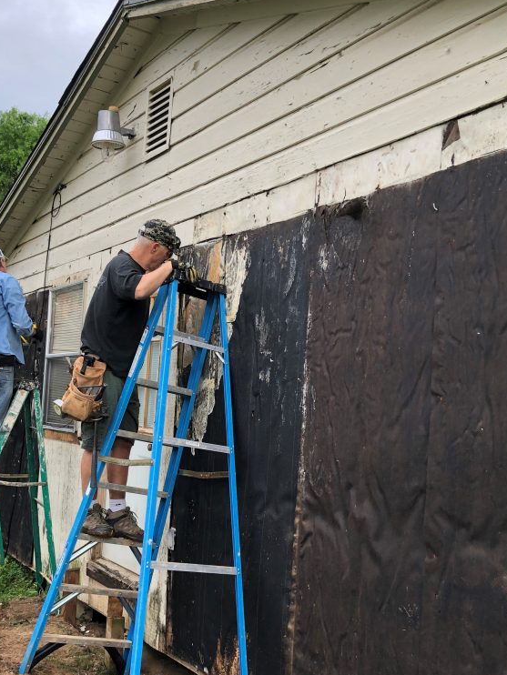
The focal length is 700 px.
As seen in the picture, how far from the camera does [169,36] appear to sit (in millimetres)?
4913

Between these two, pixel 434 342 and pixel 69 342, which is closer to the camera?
pixel 434 342

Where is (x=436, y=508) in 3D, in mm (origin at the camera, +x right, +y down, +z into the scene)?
(660, 620, 2513)

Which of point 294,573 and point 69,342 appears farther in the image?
point 69,342

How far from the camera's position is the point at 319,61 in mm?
3455

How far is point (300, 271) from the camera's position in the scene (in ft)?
11.1

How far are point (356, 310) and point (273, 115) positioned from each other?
1.32m

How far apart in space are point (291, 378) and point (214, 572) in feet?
3.22

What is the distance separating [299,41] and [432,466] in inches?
89.9

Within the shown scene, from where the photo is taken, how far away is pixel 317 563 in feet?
9.92

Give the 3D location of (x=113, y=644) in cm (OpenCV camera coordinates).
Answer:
(-76, 166, 369)

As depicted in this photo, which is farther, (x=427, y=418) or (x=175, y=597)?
(x=175, y=597)

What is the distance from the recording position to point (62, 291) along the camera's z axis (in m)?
6.34

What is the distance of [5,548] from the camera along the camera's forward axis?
6.95 meters

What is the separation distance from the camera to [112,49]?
5185mm

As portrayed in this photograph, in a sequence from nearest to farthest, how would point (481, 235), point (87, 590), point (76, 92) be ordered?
1. point (481, 235)
2. point (87, 590)
3. point (76, 92)

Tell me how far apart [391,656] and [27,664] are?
2215 millimetres

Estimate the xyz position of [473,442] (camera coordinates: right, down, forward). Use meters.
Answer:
(0.76, 0.36, 2.41)

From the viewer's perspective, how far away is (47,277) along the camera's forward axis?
21.8 ft

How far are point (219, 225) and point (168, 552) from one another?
77.2 inches

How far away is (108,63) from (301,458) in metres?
3.65

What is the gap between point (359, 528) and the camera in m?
2.83

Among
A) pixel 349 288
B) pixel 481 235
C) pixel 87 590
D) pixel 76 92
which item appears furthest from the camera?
pixel 76 92
